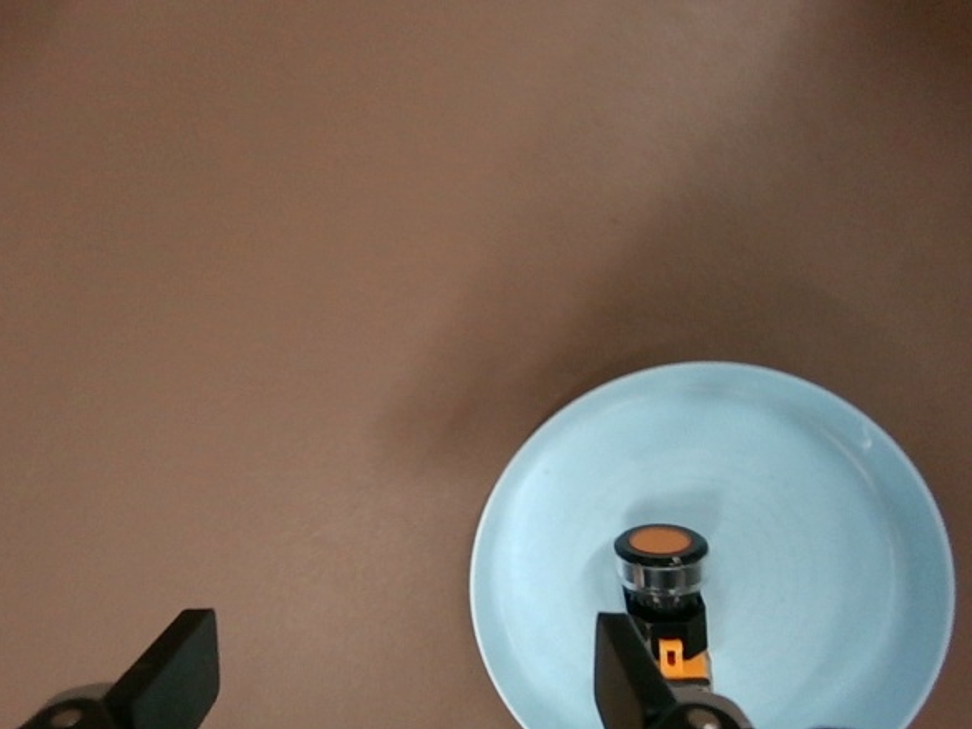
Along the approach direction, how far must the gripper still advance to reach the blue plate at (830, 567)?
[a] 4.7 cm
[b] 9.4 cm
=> b
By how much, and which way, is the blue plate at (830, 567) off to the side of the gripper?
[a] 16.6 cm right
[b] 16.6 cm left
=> a
